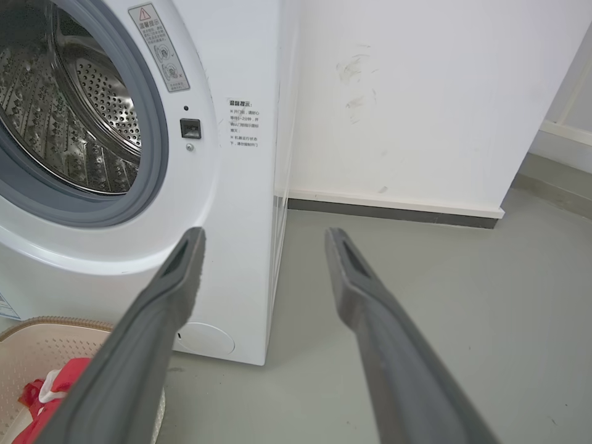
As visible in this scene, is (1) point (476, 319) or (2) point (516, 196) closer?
(1) point (476, 319)

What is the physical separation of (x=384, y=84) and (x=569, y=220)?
0.879 m

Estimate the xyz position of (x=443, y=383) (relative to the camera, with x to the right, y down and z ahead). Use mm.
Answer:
(29, 33, 64)

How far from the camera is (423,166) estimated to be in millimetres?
965

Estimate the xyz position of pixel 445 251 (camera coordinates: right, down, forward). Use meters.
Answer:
(0.446, 0.088, 0.965)

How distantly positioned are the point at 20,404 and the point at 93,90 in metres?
0.686

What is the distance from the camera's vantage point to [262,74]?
27.9 centimetres

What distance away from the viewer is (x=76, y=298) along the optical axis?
0.512 meters

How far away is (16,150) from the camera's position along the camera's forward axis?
447 mm

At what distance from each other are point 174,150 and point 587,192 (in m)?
1.483

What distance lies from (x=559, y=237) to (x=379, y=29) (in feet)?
2.919

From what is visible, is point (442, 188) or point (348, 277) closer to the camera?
point (348, 277)

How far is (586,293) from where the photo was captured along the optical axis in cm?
86.3

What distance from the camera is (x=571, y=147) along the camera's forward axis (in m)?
1.289

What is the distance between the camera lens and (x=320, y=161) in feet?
3.215

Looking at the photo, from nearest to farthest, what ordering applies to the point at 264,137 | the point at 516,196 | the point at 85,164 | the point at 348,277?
the point at 348,277 < the point at 264,137 < the point at 85,164 < the point at 516,196

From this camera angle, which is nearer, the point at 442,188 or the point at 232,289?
the point at 232,289

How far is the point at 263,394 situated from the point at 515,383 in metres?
0.505

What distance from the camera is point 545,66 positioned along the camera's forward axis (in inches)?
31.16

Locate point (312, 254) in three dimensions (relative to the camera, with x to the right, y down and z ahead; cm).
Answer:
(4.6, 9.5, 90.9)

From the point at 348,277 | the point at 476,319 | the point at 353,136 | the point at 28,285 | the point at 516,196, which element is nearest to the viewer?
the point at 348,277

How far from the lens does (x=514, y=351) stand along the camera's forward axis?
27.66 inches

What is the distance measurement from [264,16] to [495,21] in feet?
2.488
